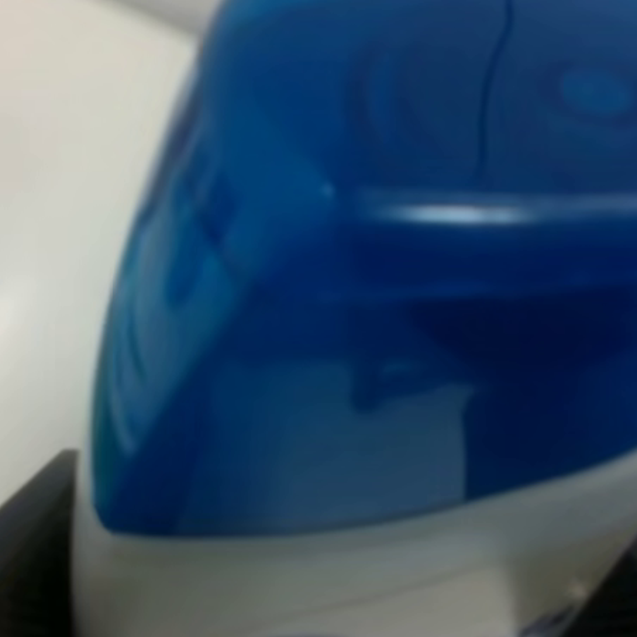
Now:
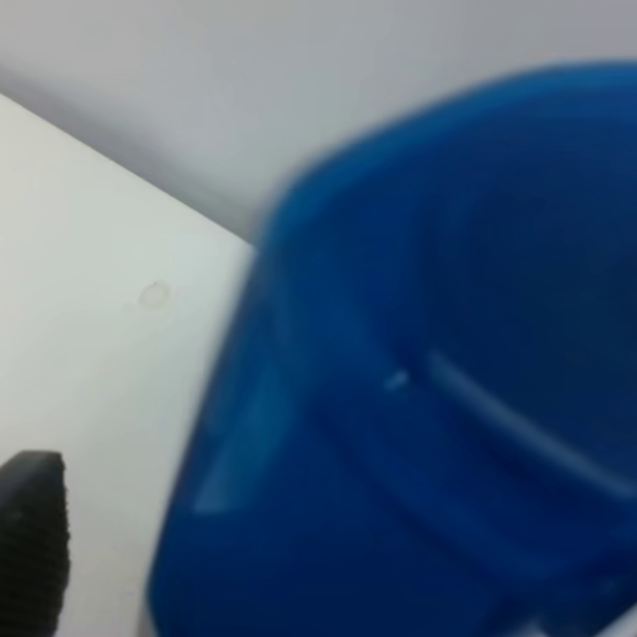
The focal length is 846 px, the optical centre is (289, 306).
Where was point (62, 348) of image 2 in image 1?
out of view
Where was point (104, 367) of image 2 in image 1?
out of view
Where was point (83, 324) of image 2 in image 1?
out of view
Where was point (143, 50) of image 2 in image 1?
out of view
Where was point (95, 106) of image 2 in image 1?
out of view
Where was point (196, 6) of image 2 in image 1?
out of view
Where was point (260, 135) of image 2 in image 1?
out of view
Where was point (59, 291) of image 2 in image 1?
out of view
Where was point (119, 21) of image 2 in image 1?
out of view
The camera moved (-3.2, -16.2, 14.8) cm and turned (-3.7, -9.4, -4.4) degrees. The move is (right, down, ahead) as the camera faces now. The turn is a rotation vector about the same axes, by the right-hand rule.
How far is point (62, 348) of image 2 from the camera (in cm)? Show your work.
In image 1: out of view, so can't triangulate
Estimated depth ≈ 23.6 cm
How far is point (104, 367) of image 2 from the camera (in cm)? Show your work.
In image 1: out of view, so can't triangulate
Estimated depth ≈ 23.3 cm
